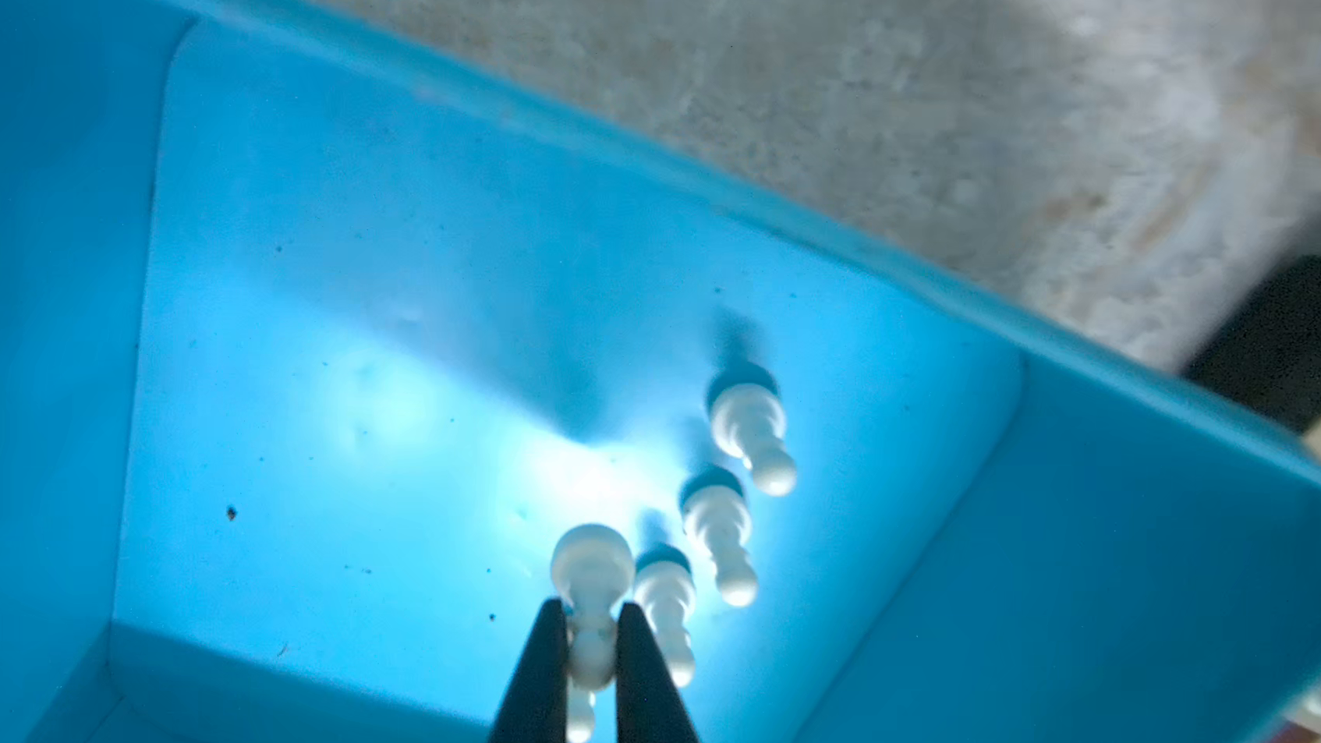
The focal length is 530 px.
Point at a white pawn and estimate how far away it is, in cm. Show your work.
Pixel: (745, 409)
Endpoints: (739, 385), (763, 492)
Size in pixels = sqrt((763 - 739)**2 + (492 - 385)**2) = 110 px
Real size ~ 2.2 cm
Distance = focal length * real size / size in pixels = 530 * 2.2 / 110 = 10.6 cm
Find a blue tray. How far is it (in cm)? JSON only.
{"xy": [298, 321], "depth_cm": 11.0}
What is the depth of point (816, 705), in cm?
14.5
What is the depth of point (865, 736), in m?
0.13
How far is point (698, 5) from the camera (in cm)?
9.4
